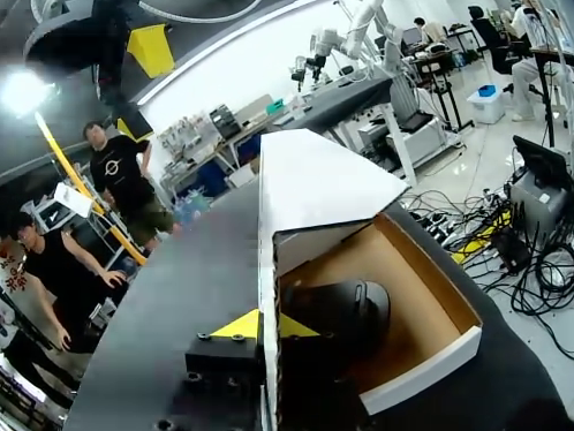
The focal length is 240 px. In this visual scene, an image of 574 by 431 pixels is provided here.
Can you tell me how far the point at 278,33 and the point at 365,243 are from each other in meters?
5.071

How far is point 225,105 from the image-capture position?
4.149 metres

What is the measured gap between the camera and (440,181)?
4.686 ft

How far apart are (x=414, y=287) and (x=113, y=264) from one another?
3537 millimetres

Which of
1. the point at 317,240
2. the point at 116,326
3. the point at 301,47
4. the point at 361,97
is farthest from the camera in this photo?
the point at 301,47

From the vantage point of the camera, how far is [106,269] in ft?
7.975

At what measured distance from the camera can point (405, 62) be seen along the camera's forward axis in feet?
4.802

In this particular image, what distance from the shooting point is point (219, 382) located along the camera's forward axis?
61mm

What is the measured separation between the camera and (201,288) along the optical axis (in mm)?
369

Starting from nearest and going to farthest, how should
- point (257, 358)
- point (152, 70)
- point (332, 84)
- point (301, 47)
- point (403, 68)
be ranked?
point (257, 358)
point (152, 70)
point (403, 68)
point (332, 84)
point (301, 47)

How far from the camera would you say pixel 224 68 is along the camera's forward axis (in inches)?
158.90

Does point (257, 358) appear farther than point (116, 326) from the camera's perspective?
No

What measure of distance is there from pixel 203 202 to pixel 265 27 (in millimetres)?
3662

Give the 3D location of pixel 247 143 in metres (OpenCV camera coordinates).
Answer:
(-0.731, -1.361, 4.399)

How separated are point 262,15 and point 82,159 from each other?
4.533 metres

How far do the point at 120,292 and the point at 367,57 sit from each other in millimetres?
2670

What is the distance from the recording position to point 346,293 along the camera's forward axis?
194mm

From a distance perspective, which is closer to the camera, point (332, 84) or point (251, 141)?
point (332, 84)

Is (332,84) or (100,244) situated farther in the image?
(332,84)

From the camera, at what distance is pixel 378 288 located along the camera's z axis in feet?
0.643

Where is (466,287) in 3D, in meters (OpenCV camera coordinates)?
(0.144, 0.054, 0.148)

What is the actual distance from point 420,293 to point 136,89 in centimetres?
529.1

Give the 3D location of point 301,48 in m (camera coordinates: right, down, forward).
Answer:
(0.350, -3.276, 3.978)
